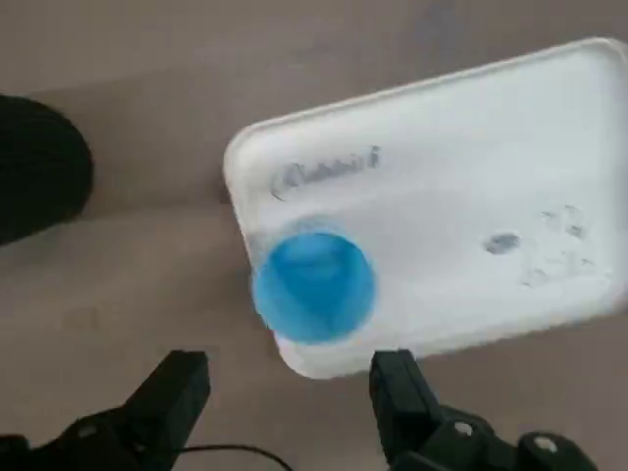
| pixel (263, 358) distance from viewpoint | 33.9 cm |
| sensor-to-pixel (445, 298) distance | 32.8 cm |
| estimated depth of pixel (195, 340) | 33.1 cm |
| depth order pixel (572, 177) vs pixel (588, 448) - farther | pixel (588, 448) |
